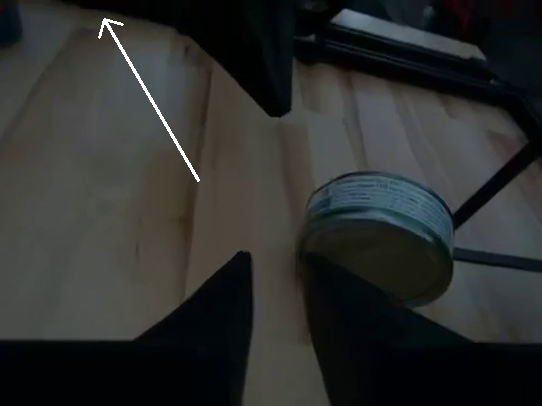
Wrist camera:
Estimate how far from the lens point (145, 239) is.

223 mm

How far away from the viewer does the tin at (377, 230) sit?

183 mm

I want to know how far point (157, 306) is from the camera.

199 mm

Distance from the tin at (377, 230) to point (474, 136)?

314 mm

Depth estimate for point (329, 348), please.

85 mm

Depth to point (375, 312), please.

69 mm

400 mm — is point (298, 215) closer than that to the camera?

yes

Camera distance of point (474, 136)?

427 mm

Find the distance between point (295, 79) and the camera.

395 mm

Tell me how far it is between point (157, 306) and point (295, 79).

287 mm

